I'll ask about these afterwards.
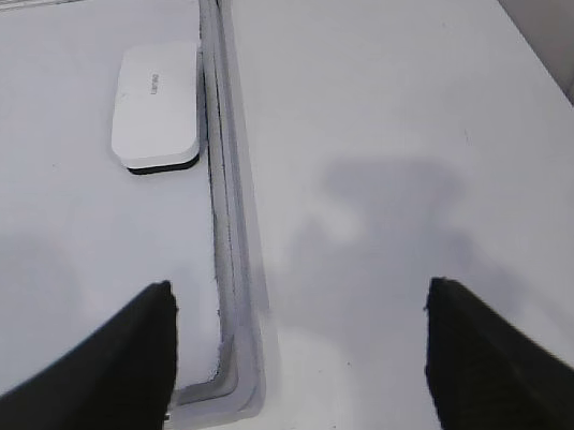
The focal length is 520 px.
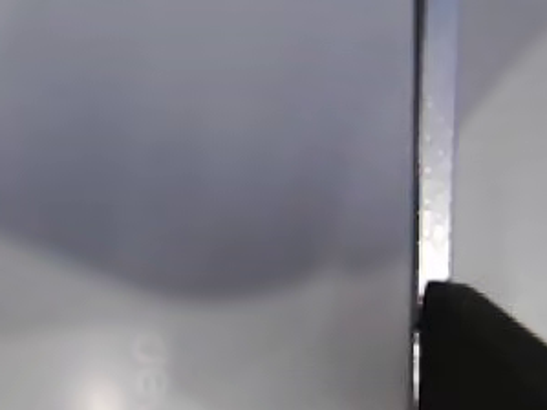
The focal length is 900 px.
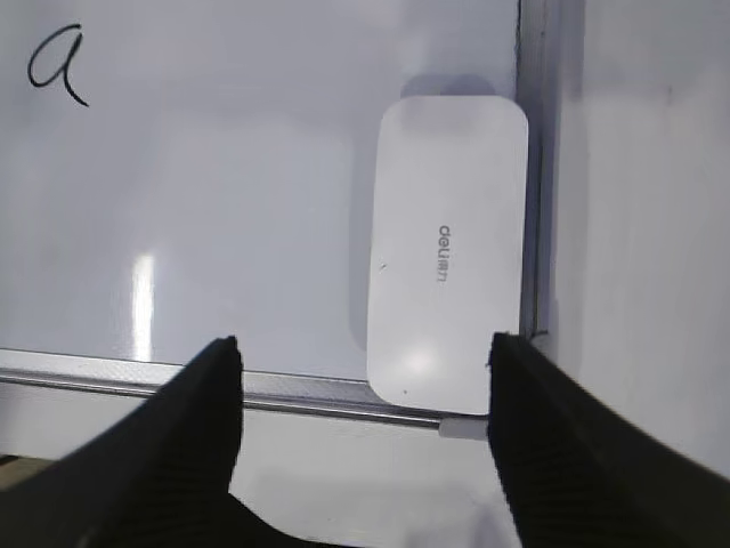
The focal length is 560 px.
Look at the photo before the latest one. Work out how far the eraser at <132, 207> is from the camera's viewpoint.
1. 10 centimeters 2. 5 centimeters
1
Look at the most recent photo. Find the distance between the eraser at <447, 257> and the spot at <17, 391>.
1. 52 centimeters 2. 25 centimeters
2
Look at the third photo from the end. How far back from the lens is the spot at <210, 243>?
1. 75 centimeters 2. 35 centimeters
2
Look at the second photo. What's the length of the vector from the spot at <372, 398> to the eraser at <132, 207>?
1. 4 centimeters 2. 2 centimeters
1
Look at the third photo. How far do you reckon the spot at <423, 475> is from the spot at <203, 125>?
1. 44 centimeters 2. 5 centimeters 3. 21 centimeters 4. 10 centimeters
3
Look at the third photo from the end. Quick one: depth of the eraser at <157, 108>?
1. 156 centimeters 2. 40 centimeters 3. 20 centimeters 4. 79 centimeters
2
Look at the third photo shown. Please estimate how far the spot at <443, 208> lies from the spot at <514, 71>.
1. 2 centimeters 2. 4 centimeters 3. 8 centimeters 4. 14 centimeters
3
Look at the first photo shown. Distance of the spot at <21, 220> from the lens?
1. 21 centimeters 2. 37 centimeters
2
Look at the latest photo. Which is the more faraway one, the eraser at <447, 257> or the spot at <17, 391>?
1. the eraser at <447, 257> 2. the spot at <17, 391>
2
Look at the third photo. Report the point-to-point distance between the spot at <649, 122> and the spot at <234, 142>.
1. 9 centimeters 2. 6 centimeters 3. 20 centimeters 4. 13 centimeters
3
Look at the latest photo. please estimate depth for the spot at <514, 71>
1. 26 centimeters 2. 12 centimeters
1
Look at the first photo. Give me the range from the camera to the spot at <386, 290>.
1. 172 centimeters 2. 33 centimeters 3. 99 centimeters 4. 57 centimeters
2
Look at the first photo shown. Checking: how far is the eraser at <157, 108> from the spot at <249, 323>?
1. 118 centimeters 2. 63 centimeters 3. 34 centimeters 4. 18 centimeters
4
